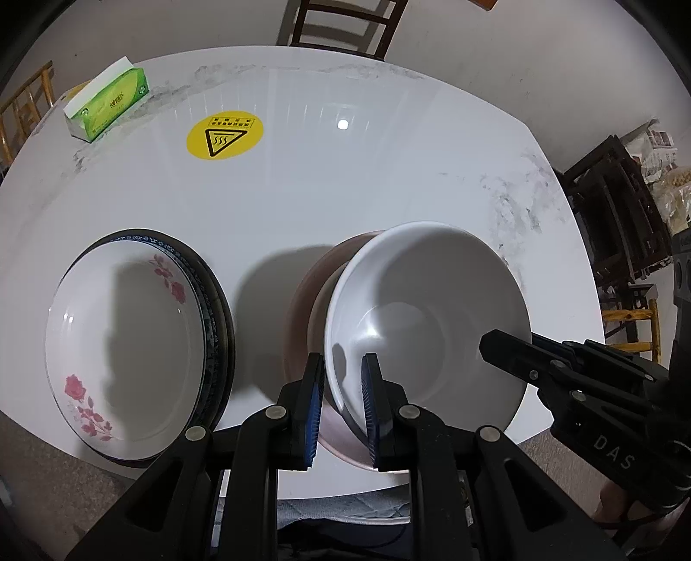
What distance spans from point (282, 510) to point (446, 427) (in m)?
0.225

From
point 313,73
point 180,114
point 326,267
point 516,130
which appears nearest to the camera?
point 326,267

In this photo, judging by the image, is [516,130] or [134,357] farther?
[516,130]

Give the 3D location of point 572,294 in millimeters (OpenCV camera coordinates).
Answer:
(399, 1, 338)

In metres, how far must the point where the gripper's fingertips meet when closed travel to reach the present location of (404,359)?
0.047

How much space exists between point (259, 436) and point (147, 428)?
0.575 feet

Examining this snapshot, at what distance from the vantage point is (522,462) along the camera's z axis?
48 millimetres

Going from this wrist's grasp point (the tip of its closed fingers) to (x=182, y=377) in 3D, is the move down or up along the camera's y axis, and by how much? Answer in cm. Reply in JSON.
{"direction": "down", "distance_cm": 3.2}

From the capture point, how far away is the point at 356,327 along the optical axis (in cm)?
15.2

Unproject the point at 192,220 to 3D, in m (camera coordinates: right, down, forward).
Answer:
(-0.147, -0.070, 0.220)

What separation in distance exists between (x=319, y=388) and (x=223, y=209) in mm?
207

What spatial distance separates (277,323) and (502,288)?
0.555ft

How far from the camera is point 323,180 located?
0.267 meters

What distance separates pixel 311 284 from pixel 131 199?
240 mm

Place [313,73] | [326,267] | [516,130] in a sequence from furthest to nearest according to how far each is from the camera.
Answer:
1. [516,130]
2. [313,73]
3. [326,267]

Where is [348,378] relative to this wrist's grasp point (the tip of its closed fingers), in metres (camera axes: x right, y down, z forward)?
(0.003, 0.011, 0.009)

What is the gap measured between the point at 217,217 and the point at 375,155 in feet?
0.660

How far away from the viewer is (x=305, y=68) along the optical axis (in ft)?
1.108

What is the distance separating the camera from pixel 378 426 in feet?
0.241

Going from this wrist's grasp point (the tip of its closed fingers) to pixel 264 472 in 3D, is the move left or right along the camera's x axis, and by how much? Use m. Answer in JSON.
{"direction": "left", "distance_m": 0.019}

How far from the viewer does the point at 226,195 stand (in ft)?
0.772

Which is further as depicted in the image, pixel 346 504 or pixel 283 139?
pixel 283 139

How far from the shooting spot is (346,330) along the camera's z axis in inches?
5.62

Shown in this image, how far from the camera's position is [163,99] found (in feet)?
0.838

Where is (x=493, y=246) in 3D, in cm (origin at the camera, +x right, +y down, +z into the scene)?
(19.4, -6.1, 30.4)

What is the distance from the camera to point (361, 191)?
0.274 meters

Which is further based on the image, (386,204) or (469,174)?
(469,174)
